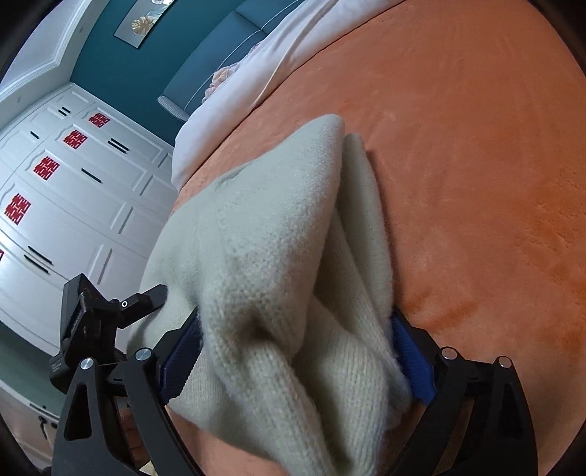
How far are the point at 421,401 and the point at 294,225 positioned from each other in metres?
0.096

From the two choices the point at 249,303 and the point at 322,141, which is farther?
the point at 322,141

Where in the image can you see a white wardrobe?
(73, 190)

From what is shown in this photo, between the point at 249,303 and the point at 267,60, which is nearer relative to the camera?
the point at 249,303

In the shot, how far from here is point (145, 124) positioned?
1649 millimetres

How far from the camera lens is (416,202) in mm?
124

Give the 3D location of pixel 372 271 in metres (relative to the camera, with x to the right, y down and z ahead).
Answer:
(0.039, 0.012, 0.109)

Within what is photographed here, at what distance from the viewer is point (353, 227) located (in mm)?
126

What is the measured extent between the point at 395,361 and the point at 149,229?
1776 mm

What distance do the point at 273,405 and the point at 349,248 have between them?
0.284 ft

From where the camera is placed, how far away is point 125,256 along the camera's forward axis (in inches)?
47.50

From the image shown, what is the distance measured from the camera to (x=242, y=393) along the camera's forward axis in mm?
67

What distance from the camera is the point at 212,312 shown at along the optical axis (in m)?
0.072

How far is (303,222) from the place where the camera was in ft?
0.293

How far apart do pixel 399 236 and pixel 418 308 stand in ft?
0.148

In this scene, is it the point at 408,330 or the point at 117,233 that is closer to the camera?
the point at 408,330

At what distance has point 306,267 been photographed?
3.30 inches

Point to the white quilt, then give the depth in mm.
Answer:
(256, 80), 706 mm

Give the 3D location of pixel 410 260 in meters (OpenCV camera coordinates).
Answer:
(0.063, 0.008, 0.111)
